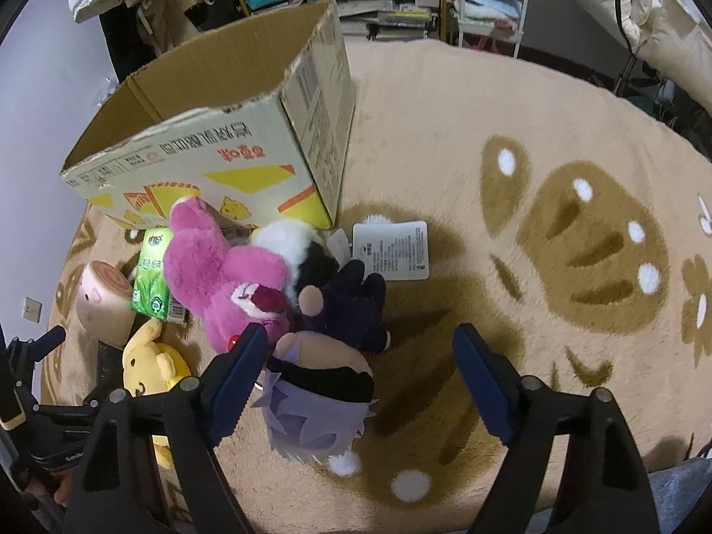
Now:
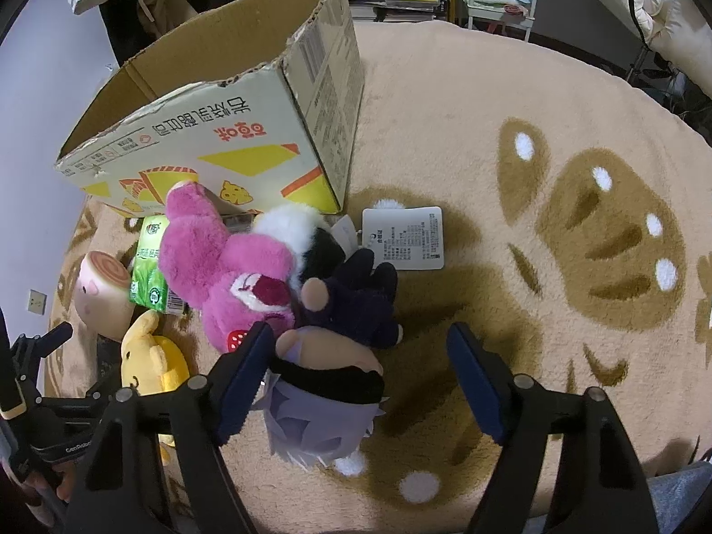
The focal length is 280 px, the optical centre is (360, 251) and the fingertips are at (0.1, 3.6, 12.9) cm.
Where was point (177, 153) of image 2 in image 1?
[182, 170]
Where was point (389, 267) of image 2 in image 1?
[378, 277]
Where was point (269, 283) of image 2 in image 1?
[266, 292]
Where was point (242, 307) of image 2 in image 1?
[242, 313]
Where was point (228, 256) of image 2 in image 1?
[229, 266]
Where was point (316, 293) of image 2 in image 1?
[313, 299]
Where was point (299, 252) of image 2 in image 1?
[295, 264]
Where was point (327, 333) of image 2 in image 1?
[322, 337]
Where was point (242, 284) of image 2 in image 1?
[242, 293]
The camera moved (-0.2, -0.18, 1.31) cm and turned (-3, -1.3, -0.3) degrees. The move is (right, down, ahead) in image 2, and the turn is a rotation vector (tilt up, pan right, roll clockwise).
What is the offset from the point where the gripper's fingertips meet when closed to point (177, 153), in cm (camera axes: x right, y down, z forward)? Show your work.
Same point in image 1: (182, 170)
Lens distortion: too large to triangulate
Estimated depth ≈ 11.6 cm
Right of the camera ≈ -9.5 cm
Down from the camera ≈ -5.1 cm
Offset = (right, down, depth) − fingertips = (-9.5, -5.1, 11.6) − (0.1, 3.6, 12.9) = (-9.6, -8.7, -1.3) cm
Is that point where the fingertips would close? no
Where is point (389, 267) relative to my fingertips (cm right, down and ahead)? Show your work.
Same point in image 1: (378, 277)
Lens distortion: small
Without the rotation = (378, 277) rotated by (3, 1.3, 0.3) degrees = (384, 262)
Shift in x = 384 − 389 = -5 px, too small to triangulate
Estimated depth ≈ 14.4 cm
Right of the camera = (x − centre x) × depth / focal length = (389 − 360) × 14.4 / 280 = 1.5 cm
Down from the camera = (y − centre y) × depth / focal length = (267 − 251) × 14.4 / 280 = 0.8 cm
Offset = (right, down, depth) − fingertips = (1.5, 0.8, 14.4) − (0.1, 3.6, 12.9) = (1.4, -2.8, 1.5) cm
Is that point where the fingertips would close? no
